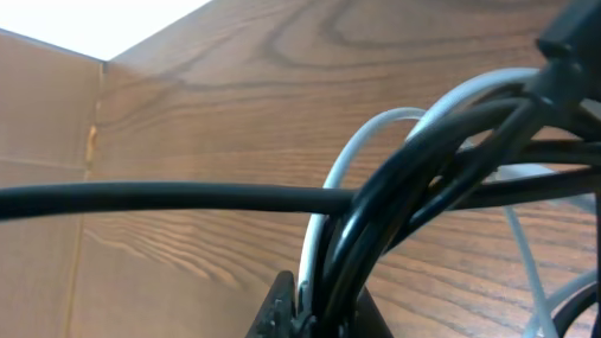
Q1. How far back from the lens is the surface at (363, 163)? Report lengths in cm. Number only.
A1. 30.8

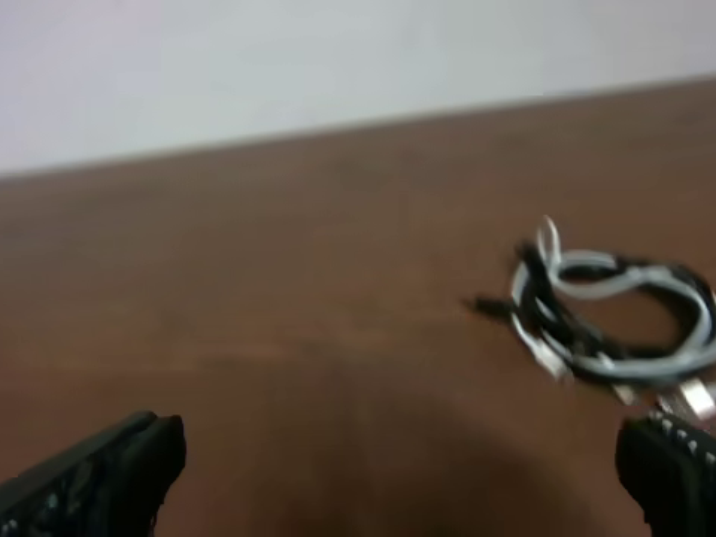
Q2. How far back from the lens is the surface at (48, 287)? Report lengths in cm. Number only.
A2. 40.2

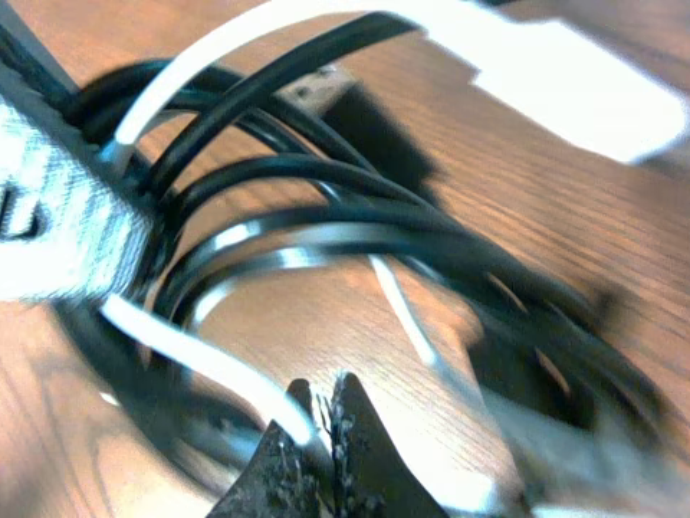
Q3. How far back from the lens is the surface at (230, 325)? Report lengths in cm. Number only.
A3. 34.8

